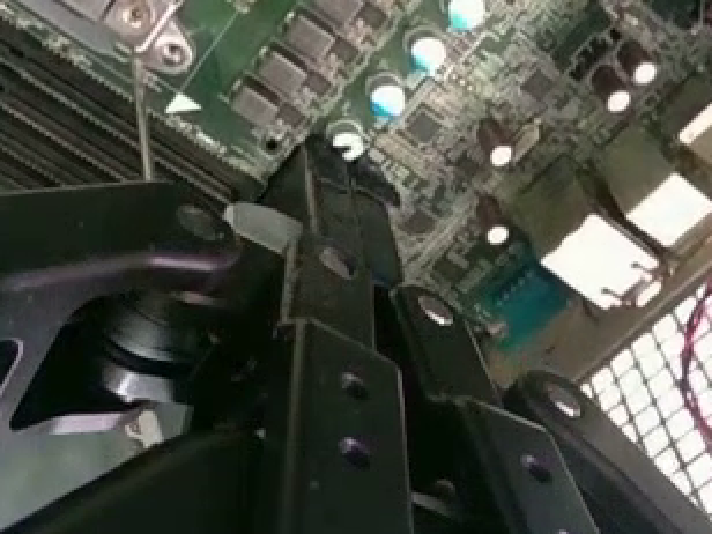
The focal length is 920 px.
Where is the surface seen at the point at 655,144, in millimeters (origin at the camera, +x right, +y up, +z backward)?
(66, 27, -211)

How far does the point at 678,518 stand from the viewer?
0.105 meters

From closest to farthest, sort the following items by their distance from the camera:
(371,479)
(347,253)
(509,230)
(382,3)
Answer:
(371,479), (347,253), (382,3), (509,230)

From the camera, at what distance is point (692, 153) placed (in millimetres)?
211

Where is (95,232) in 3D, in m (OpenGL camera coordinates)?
(-0.028, 0.004, -0.097)

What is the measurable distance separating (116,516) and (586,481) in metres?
0.060

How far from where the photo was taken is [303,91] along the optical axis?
214 millimetres

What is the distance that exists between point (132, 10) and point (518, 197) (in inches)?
4.10

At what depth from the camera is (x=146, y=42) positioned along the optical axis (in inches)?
7.93

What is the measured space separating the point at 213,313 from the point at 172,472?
3.3 centimetres

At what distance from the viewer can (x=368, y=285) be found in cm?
12.1

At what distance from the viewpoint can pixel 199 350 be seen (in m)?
0.110

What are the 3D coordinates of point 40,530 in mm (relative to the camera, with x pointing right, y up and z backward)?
(-23, -20, -66)

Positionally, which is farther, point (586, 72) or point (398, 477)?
point (586, 72)

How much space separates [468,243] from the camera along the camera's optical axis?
0.241 m

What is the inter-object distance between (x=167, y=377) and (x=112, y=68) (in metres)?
0.122

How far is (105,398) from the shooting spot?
0.105 metres

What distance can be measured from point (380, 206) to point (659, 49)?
0.317 ft

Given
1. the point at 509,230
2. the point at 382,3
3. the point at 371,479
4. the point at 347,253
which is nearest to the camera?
the point at 371,479

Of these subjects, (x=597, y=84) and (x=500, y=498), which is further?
(x=597, y=84)

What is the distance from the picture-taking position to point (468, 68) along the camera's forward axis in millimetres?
214

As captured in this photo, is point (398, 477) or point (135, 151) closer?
point (398, 477)

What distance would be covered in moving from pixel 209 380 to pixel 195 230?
19 mm
